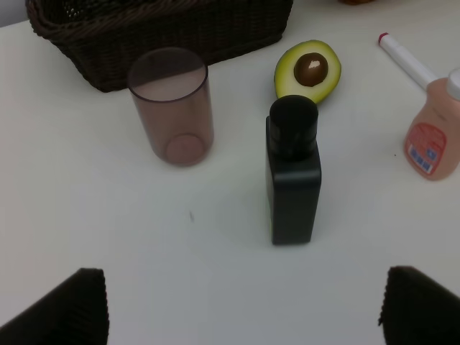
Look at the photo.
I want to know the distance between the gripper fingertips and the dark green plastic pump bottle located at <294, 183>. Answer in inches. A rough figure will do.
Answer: about 7 in
